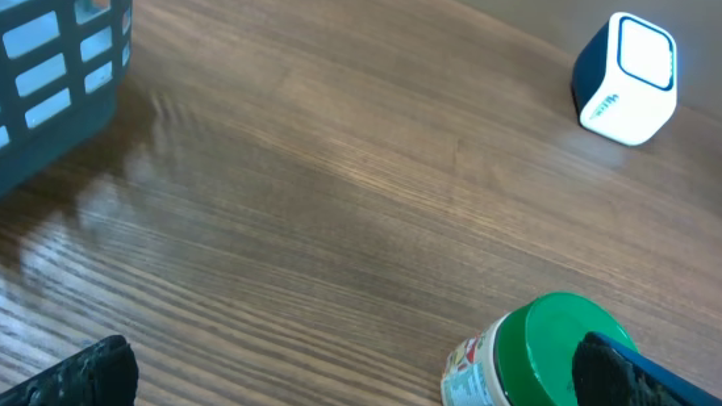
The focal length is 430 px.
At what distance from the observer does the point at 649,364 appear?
78mm

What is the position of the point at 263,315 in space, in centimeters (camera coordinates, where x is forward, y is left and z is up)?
(24.0, 5.5, -6.4)

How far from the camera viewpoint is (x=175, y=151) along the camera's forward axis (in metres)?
0.28

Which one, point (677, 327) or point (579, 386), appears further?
point (677, 327)

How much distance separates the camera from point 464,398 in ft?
0.72

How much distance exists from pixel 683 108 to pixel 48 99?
73.3 cm

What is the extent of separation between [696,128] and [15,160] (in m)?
0.73

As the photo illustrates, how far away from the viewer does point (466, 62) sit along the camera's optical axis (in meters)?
0.48

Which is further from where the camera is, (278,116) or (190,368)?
(278,116)

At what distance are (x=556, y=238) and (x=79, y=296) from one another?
0.34 meters

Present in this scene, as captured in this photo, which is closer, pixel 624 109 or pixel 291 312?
pixel 291 312

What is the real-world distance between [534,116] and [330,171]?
263 millimetres

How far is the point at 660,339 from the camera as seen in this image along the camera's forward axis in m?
0.33

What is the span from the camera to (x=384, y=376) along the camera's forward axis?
242 millimetres

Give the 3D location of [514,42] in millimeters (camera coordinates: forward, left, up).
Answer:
(550, -197, 206)

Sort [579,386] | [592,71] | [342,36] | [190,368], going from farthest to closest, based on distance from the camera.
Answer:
1. [592,71]
2. [342,36]
3. [190,368]
4. [579,386]

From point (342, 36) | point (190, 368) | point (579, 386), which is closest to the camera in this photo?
point (579, 386)

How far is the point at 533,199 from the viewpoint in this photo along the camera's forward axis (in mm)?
378

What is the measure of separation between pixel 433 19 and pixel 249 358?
1.467ft

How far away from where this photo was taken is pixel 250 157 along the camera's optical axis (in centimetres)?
30.3

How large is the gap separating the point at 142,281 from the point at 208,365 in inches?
2.31

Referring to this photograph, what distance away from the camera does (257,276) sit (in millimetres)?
252

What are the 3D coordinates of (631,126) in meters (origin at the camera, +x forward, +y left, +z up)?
(0.468, -0.297, 0.084)
